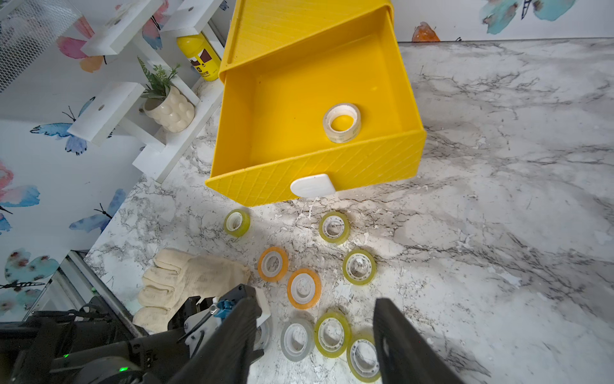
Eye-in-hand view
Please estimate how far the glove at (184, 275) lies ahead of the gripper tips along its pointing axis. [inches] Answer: roughly 9.1 inches
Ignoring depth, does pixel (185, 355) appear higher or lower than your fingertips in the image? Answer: lower
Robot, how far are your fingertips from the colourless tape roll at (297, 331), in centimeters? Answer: roughly 25.8 centimeters
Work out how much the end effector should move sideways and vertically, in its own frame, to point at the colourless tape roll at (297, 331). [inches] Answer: left by 0.7 inches, down by 8.7 inches
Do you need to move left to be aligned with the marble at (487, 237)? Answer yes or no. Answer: no
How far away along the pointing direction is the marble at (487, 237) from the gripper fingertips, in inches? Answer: roughly 6.6 inches
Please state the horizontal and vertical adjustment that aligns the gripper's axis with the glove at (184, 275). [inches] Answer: left by 9.3 inches, down by 8.9 inches
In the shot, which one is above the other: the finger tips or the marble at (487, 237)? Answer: the marble at (487, 237)
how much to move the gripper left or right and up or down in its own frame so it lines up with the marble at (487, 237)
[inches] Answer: right by 9.2 inches, down by 3.6 inches
